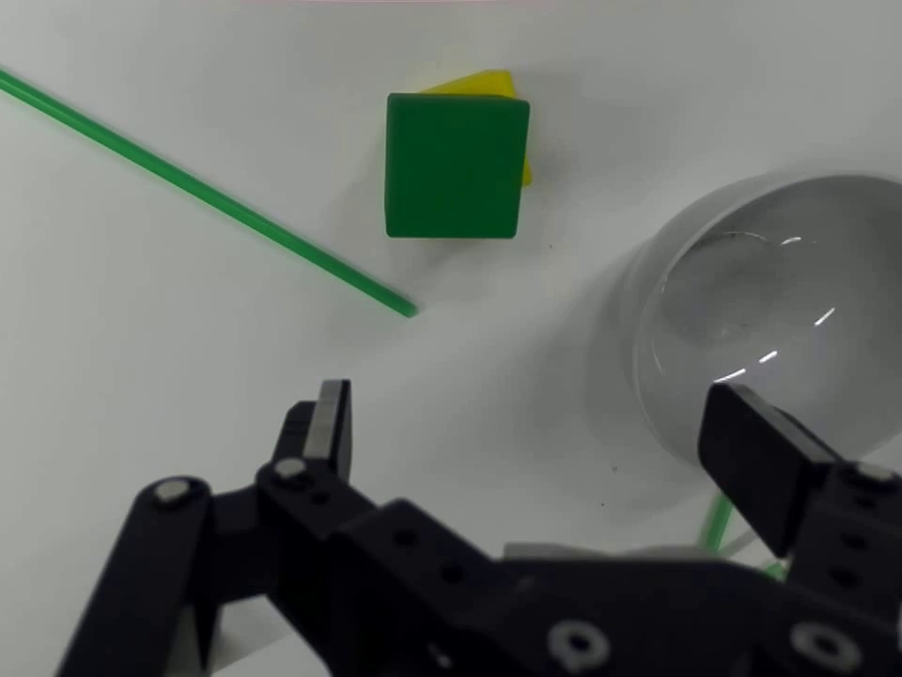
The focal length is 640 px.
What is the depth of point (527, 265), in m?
0.356
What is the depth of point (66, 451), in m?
0.391
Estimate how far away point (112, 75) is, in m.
0.311
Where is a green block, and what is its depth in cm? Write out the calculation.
Pixel: (454, 134)
Edges: (454, 237), (458, 96)
Apparent size = √((458 - 454)² + (237 - 96)²) = 141 px
Actual size ≈ 5.3 cm
Distance from the camera = focal length · actual size / apparent size = 640 · 5.3 / 141 = 24.1 cm
